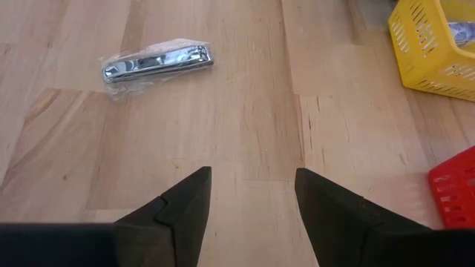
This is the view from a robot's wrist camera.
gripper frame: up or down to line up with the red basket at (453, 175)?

Down.

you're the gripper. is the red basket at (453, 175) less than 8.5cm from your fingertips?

No.

